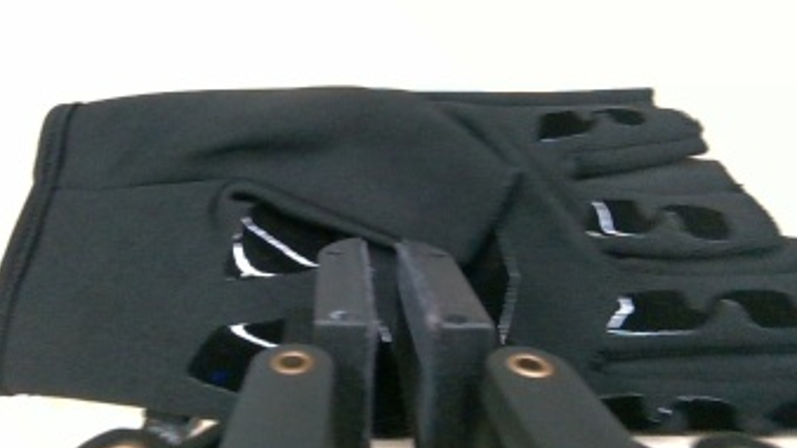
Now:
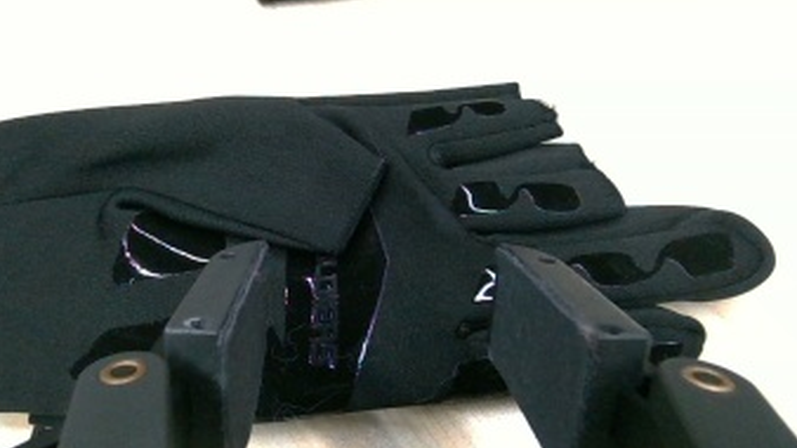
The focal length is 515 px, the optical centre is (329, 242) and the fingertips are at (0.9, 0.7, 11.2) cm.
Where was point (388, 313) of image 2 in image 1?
[513, 333]
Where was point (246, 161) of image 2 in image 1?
[366, 158]
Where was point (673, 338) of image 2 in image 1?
out of view
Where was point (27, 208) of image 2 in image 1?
[140, 193]
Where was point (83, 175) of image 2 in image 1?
[198, 162]
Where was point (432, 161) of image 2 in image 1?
[564, 172]
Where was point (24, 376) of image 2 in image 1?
[140, 368]
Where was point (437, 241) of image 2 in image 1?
[569, 262]
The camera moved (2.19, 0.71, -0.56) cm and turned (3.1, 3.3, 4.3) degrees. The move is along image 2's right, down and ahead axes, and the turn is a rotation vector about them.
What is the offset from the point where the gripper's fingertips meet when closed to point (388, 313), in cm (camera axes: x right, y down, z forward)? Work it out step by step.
Same point in image 1: (513, 333)
Lens distortion: small
With the camera's turn undone = (513, 333) rotated by (-3.1, -3.3, -4.3) degrees = (489, 347)
Parallax in x = 489 - 388 = 101 px
Pixels from centre = 489 - 329 = 160 px
Depth = (focal length * move right - pixels from centre * move ahead) / parallax = (515 * 2.19 - 160 * (-0.56)) / 101 = (1127.85 - (-89.6)) / 101 = 1217.45 / 101 = 12.1 cm
Right of the camera = (x - centre x) * depth / focal length = (388 - 329) * 12.1 / 515 = 1.4 cm
Down from the camera = (y - centre y) * depth / focal length = (313 - 242) * 12.1 / 515 = 1.7 cm
From the fingertips = (right, down, depth) - fingertips = (1.4, 1.7, 12.1) - (0.9, 0.7, 11.2) = (0.5, 1.0, 0.9) cm
Between the fingers? maybe
